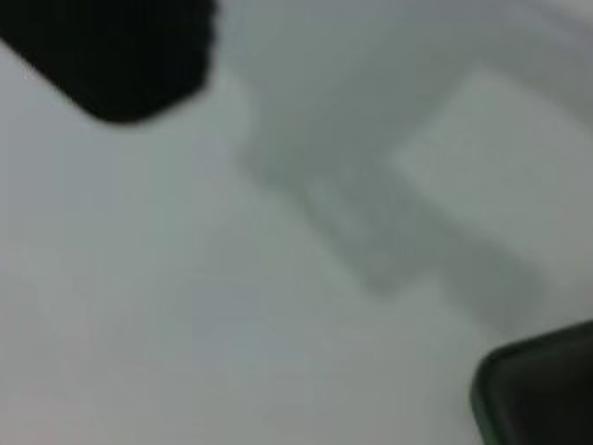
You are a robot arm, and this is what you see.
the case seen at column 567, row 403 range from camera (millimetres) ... 234
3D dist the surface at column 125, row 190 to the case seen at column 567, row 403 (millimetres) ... 119
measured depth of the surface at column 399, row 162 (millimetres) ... 272
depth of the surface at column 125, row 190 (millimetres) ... 269
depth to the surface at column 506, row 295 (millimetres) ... 257
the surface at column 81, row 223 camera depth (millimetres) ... 266
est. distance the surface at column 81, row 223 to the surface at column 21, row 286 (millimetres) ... 21
